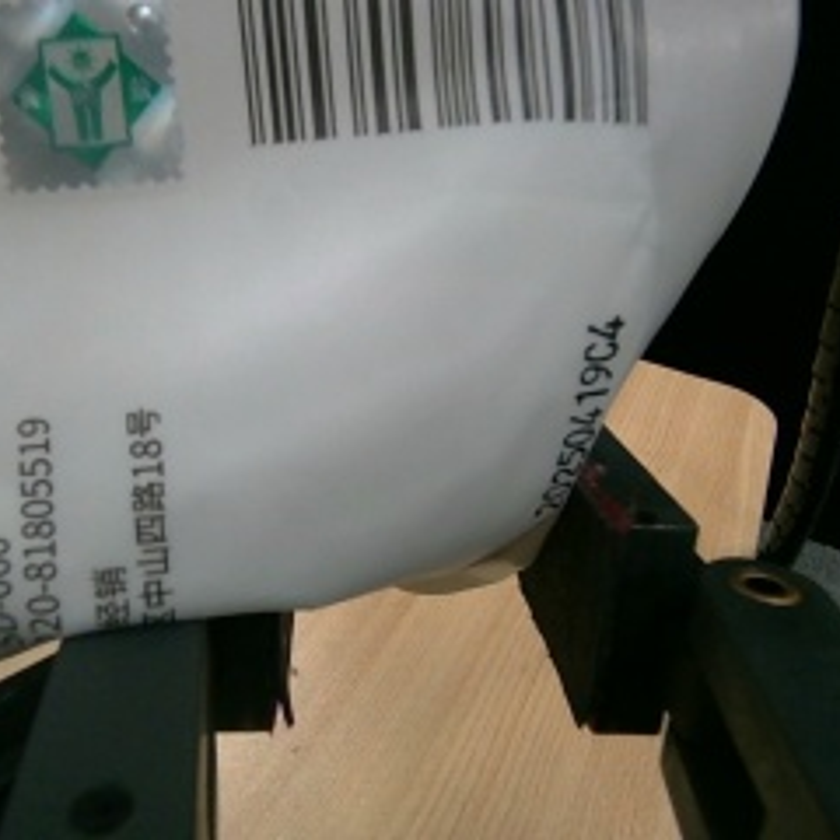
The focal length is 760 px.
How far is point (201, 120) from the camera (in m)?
0.060
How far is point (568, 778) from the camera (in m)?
0.191
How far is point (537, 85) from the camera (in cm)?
6.0
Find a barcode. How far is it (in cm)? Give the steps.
Pixel: (365, 68)
Opposite edges: (246, 71), (645, 71)
Size in pixels = 645 − 246 = 399 px
Real size ≈ 3.2 cm
Depth = focal length × real size ÷ size in pixels = 760 × 3.2 ÷ 399 = 6.1 cm
